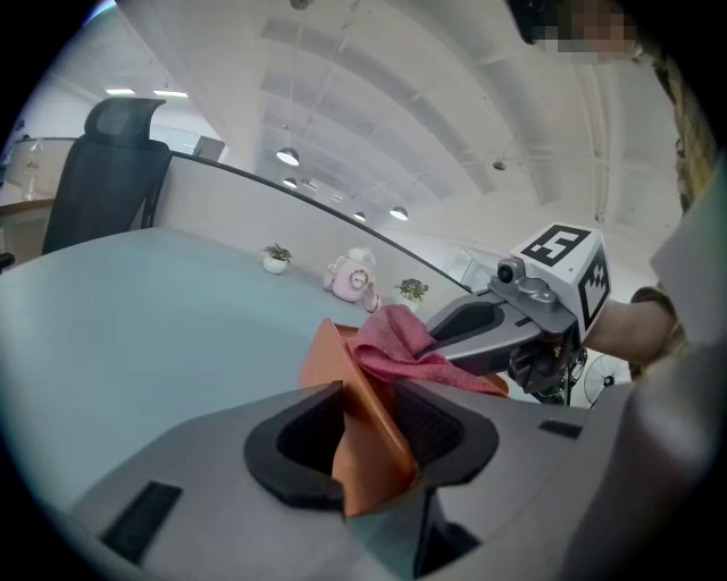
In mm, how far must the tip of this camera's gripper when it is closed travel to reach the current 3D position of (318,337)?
68

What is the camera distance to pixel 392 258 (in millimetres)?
759

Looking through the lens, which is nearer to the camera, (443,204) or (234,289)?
(234,289)

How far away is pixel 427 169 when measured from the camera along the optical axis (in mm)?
3463

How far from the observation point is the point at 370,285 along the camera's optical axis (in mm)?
519

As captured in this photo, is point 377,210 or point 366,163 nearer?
point 366,163

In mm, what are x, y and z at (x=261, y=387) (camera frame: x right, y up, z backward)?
(-102, -92, -140)

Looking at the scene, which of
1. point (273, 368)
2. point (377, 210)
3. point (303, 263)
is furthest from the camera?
point (377, 210)

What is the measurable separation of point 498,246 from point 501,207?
96.5cm

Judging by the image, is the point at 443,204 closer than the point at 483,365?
No

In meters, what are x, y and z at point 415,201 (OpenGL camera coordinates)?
(1.542, 2.909, -4.913)

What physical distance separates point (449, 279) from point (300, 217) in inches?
34.30

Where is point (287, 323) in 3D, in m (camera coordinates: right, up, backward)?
(-0.129, -0.051, -0.266)

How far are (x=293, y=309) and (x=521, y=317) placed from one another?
343 mm

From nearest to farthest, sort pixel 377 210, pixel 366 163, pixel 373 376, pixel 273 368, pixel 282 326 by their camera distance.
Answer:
pixel 373 376 < pixel 273 368 < pixel 282 326 < pixel 366 163 < pixel 377 210

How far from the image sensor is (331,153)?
12.678 feet

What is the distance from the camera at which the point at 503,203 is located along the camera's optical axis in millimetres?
2977

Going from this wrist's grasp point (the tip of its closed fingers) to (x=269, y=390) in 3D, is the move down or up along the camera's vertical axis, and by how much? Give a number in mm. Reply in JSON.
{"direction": "down", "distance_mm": 42}

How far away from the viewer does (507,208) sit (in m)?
2.913

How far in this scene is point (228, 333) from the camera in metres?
0.178

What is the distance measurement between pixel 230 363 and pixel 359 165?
5.364 metres

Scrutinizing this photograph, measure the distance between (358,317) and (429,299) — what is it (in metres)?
0.656

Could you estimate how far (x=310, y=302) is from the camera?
1.280 ft

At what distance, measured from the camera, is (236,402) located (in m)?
0.112

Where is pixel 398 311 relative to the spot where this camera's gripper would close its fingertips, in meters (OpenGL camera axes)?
(0.021, 0.037, -0.044)

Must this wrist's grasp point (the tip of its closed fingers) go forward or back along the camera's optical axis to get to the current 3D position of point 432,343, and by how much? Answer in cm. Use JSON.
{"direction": "forward", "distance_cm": 2.7}

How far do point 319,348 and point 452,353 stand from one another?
11.1 cm
